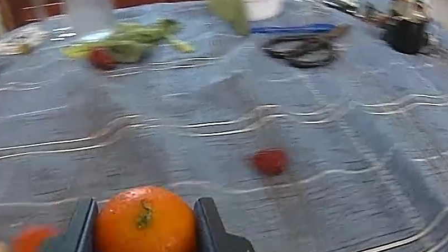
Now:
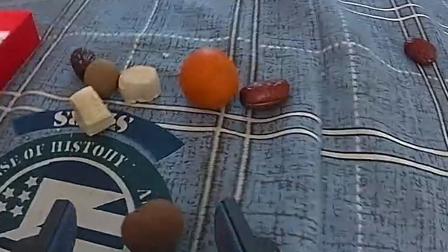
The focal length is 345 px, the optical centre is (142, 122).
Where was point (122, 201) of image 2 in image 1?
out of view
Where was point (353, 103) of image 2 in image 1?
hidden
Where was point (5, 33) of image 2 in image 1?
out of view
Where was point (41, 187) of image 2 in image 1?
out of view
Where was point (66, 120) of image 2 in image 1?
out of view
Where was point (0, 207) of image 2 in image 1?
out of view
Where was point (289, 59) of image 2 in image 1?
hidden
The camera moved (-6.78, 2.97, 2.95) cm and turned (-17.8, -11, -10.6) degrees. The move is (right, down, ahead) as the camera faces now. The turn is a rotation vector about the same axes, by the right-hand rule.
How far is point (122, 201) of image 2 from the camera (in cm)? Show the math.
In image 1: out of view, so can't triangulate
Depth ≈ 15.8 cm
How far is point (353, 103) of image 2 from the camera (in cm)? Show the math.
In image 1: hidden, so can't triangulate
Depth ≈ 16.7 cm
